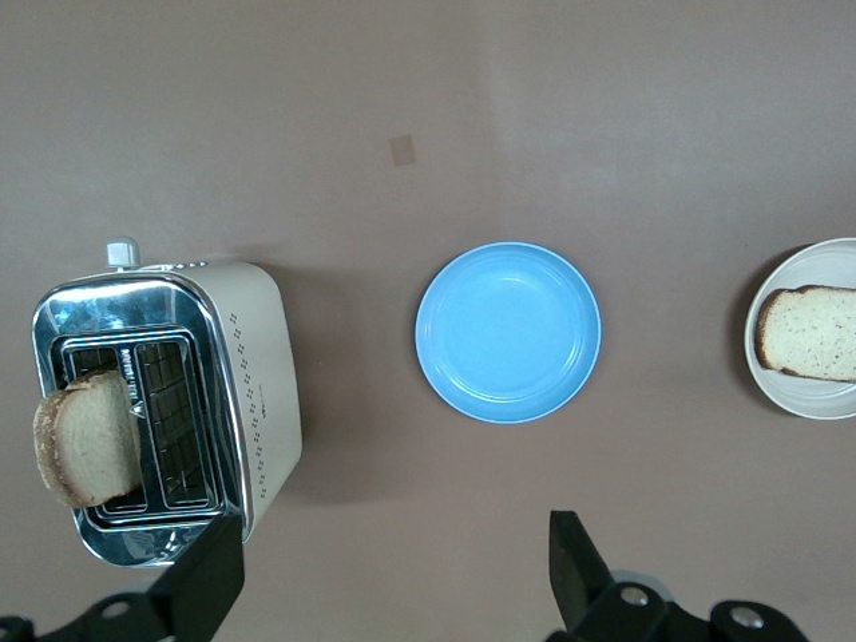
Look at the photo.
the blue plate at column 510, row 317 real width (cm) = 19.8
the toaster at column 194, row 333 z-depth (cm) = 39.9
the blue plate at column 510, row 317 distance to camera (cm) = 56.9
